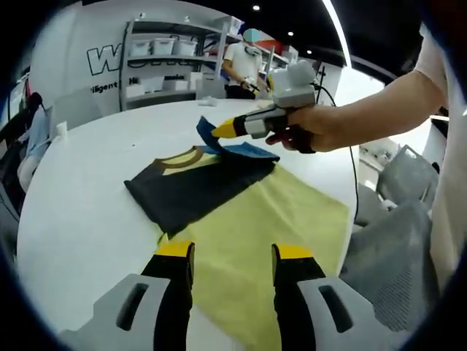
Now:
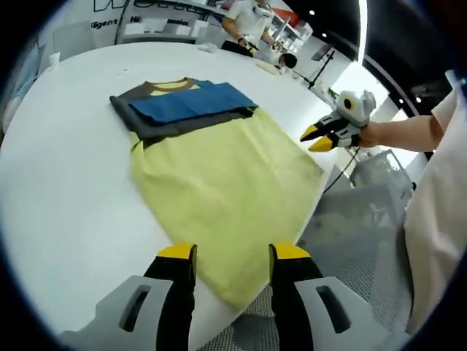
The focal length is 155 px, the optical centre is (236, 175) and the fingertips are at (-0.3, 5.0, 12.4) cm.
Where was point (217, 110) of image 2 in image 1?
[234, 178]
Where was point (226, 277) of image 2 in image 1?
[250, 332]
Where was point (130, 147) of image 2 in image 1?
[155, 239]
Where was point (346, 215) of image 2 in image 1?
[376, 249]
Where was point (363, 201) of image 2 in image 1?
[392, 229]
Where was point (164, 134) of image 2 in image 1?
[186, 221]
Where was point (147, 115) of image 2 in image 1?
[165, 201]
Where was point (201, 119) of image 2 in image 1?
[220, 194]
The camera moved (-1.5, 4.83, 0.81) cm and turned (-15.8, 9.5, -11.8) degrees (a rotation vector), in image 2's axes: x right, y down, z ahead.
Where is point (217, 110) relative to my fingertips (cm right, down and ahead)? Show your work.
Match in image 1: (234, 178)
Lens distortion: too large to triangulate
Depth by eye ≈ 30.0 cm
Right of the camera ≈ -3.9 cm
Down from the camera ≈ -13.5 cm
Offset = (right, down, depth) - fingertips = (-3.9, -13.5, 30.0) - (-0.3, 5.0, 12.4) = (-3.6, -18.5, 17.6) cm
Between the fingers? no
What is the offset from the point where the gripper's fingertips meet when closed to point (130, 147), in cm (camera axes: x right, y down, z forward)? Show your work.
Match in image 1: (155, 239)
Lens distortion: too large to triangulate
Depth by eye ≈ 17.7 cm
Right of the camera ≈ -14.8 cm
Down from the camera ≈ -3.9 cm
Offset = (right, down, depth) - fingertips = (-14.8, -3.9, 17.7) - (-0.3, 5.0, 12.4) = (-14.5, -8.9, 5.3) cm
Between the fingers? no
